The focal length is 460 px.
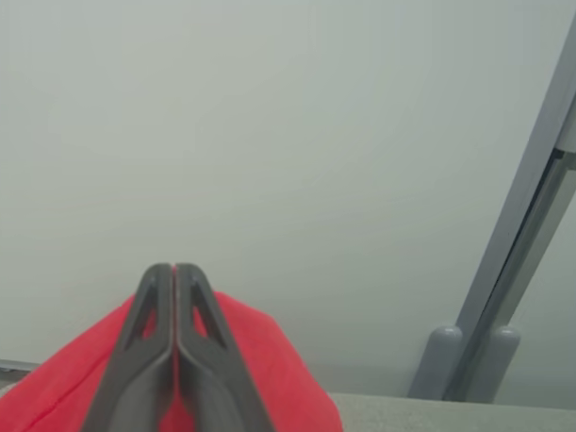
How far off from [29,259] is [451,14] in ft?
1.864

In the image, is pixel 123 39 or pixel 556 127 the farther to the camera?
pixel 556 127

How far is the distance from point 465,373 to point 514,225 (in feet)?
0.780

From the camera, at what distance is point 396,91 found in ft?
1.678

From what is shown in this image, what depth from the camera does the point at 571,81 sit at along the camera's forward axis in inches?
20.87

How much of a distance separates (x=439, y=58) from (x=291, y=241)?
24.9cm

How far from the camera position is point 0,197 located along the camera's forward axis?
534mm

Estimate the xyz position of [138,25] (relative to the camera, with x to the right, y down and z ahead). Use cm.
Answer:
(-14.9, -19.3, 45.5)

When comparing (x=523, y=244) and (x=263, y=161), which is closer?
(x=263, y=161)

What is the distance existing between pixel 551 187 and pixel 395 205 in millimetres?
166

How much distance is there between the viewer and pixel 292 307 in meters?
0.643

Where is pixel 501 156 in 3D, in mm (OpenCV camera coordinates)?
(222, -63, 557)

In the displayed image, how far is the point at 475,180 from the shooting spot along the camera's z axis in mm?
569

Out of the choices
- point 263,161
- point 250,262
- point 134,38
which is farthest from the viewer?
point 250,262

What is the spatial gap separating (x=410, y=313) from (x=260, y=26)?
412 mm

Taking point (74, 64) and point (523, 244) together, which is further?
point (523, 244)

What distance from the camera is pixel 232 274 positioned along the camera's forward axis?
611 mm

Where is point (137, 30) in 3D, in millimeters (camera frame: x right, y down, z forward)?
(-151, -189, 457)

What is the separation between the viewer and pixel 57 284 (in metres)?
0.606

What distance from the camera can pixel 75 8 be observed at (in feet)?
1.448

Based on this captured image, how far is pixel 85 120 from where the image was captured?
49.6 centimetres

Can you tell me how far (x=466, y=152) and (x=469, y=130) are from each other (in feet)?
0.079

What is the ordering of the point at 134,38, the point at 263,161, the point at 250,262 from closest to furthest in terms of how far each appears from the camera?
the point at 134,38 → the point at 263,161 → the point at 250,262
